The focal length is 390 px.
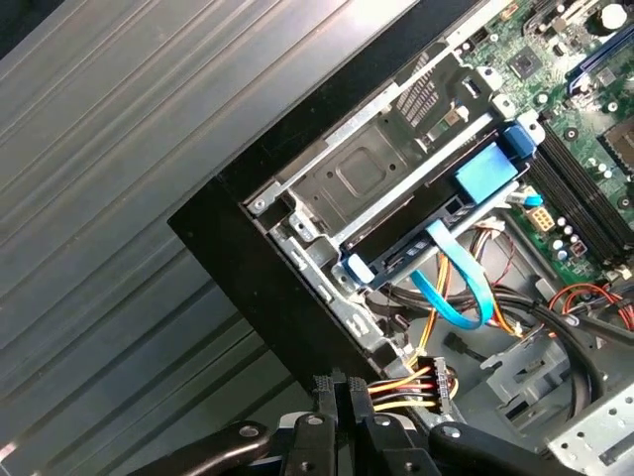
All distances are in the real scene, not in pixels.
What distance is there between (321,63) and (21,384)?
43.8 centimetres

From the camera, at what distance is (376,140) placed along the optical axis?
35.6 centimetres

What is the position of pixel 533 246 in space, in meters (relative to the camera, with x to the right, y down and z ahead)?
(0.193, 0.003, 0.347)

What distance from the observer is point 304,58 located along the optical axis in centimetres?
36.2

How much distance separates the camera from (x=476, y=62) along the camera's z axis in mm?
333

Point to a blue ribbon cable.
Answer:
[480, 289]

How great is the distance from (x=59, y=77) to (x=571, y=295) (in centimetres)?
50.8

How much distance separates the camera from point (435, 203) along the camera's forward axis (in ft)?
0.685

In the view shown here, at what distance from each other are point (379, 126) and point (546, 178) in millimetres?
149

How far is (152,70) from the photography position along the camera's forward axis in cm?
37.1

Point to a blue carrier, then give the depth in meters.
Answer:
[487, 172], 0.202 meters

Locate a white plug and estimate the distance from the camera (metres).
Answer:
(438, 381), 0.175 metres

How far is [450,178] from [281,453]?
0.160m

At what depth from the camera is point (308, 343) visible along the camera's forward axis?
19.6 cm

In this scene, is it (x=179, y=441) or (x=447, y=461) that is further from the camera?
(x=179, y=441)

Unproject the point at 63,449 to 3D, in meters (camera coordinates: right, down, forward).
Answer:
(-0.260, 0.212, 0.397)

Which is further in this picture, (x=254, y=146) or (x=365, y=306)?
(x=365, y=306)

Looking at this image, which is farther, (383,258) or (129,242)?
(129,242)

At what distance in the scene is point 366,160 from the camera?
1.174 ft

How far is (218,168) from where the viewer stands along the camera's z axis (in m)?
0.372
